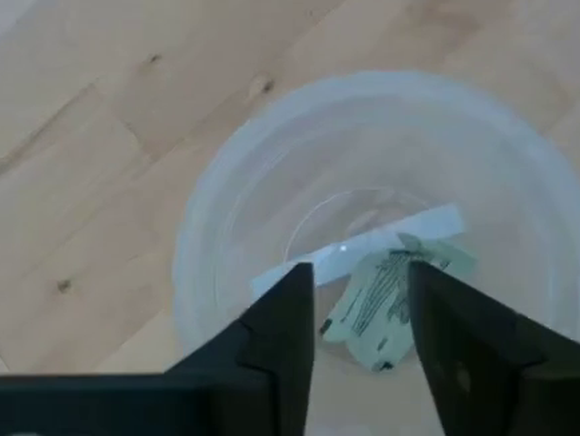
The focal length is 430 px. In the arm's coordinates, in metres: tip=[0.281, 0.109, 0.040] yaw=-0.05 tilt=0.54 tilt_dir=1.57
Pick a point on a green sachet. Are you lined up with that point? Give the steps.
Green sachet: pixel (388, 305)
Going straight down, the gripper lands at: (351, 278)
Offset right in the picture ≈ 0.012 m
Offset up in the picture ≈ -0.009 m
Picture right, in the arm's axes = (cos(yaw), sin(yaw)) = (cos(-0.05), sin(-0.05)) = (0.999, -0.050)
Picture up, in the arm's axes = (-sin(yaw), cos(yaw)) = (0.050, 0.999)
Move = offset right × picture right + offset up × picture up = 0.012 × (0.999, -0.050) + (-0.009) × (0.050, 0.999) = (0.012, -0.010) m
Goal = tip + move = (0.281, 0.109) + (0.012, -0.010) = (0.293, 0.099) m
Distance to move = √(0.012² + (-0.010)²) = 0.016 m
Lined up (within 0.02 m)? 0.016 < 0.02, so yes
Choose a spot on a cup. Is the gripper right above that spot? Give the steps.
Cup: pixel (207, 222)
Going straight down, the gripper lands at: (351, 278)
Offset right in the picture ≈ -0.042 m
Offset up in the picture ≈ 0.015 m
Picture right, in the arm's axes = (cos(yaw), sin(yaw)) = (cos(-0.05), sin(-0.05)) = (0.999, -0.050)
Picture up, in the arm's axes = (-sin(yaw), cos(yaw)) = (0.050, 0.999)
Move = offset right × picture right + offset up × picture up = -0.042 × (0.999, -0.050) + 0.015 × (0.050, 0.999) = (-0.041, 0.017) m
Goal = tip + move = (0.281, 0.109) + (-0.041, 0.017) = (0.240, 0.126) m
Distance to move = √((-0.041)² + 0.017²) = 0.044 m
Lined up (within 0.02 m)? 0.044 ≥ 0.02, so no
